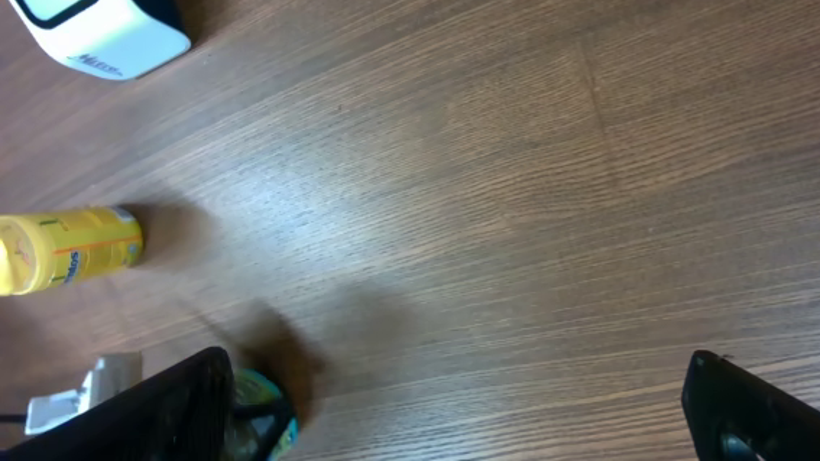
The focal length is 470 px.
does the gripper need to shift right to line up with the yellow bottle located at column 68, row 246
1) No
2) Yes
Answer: 1
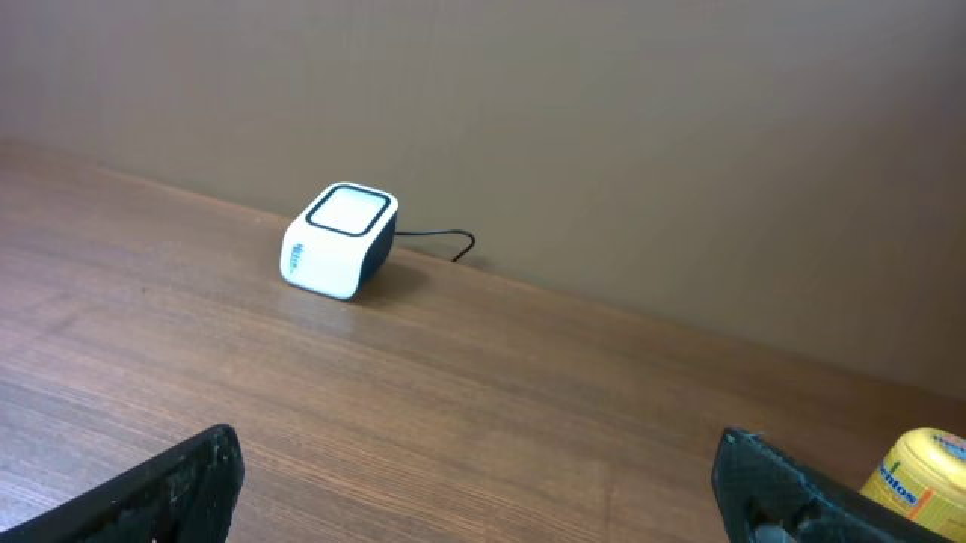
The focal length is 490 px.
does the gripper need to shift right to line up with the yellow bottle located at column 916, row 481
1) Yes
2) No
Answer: 1
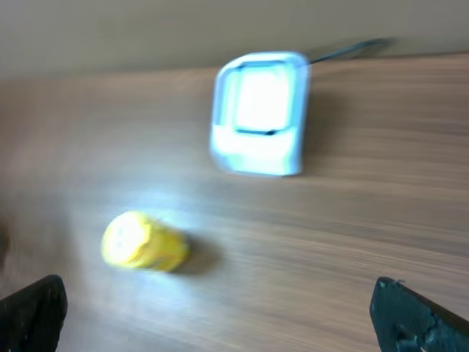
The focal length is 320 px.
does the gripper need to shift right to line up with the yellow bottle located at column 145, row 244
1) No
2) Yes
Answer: 1
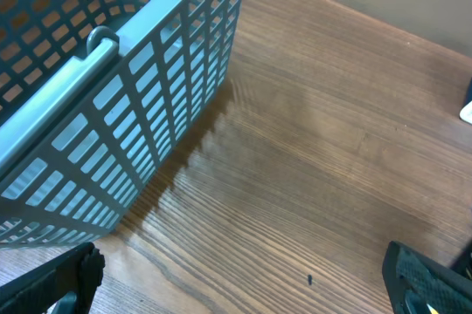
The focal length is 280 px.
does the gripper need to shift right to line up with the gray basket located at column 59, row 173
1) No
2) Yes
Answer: 1
